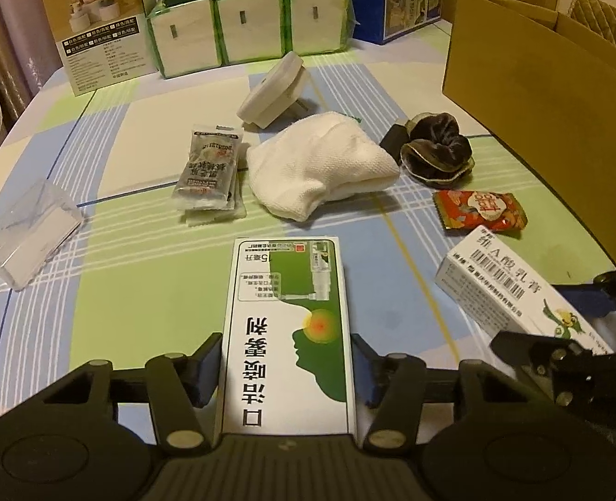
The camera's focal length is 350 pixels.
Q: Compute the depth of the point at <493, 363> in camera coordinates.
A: Approximately 16.6 centimetres.
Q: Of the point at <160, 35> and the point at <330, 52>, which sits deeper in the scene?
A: The point at <330, 52> is further.
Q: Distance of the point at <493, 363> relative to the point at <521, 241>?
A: Straight line: 10.2 centimetres.
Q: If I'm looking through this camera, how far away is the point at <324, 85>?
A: Approximately 35.1 centimetres.
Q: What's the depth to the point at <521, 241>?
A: Depth: 21.9 centimetres.
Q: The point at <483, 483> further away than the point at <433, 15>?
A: No.
